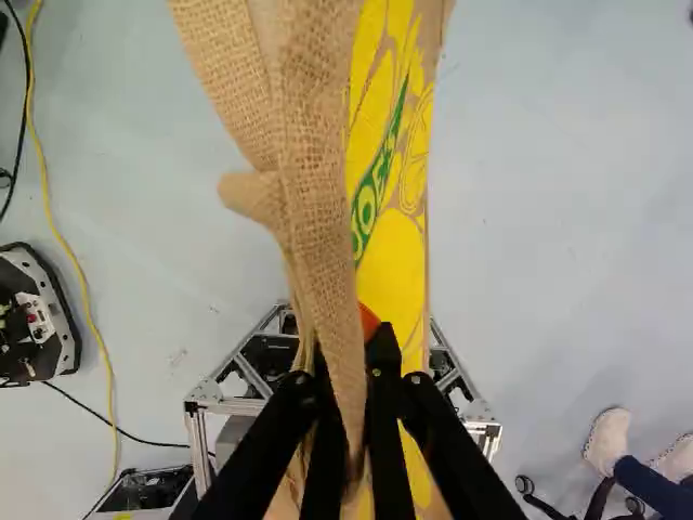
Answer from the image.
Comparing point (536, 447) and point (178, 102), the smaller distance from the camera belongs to point (178, 102).
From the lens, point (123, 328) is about 103.2 cm away.
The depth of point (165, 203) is 91.4 cm.
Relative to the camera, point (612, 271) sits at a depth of 92.3 cm.
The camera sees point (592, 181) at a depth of 85.3 cm.
